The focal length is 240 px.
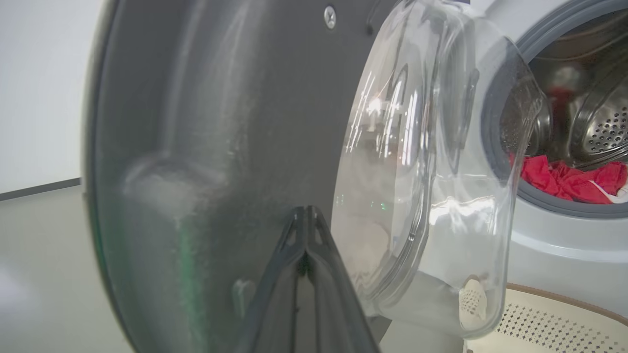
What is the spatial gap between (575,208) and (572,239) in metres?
0.067

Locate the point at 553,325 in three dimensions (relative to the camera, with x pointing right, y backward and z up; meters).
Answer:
(0.488, -0.460, -0.280)

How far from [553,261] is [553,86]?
457mm

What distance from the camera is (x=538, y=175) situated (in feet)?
1.363

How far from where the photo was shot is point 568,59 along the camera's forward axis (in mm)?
534

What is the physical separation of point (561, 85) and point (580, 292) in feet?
1.634

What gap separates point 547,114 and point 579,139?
0.101 m

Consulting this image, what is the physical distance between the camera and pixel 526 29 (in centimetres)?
32.1

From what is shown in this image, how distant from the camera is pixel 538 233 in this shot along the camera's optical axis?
1.444ft

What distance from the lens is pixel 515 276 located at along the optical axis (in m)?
0.484

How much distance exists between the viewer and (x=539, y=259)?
44.2 cm

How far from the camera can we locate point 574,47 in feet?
1.685

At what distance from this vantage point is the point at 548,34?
30.9 centimetres

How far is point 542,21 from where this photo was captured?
1.006ft

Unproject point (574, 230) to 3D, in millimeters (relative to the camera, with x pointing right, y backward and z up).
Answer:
(463, -404, -73)

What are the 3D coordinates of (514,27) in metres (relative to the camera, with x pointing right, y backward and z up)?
(0.288, -0.326, 0.234)
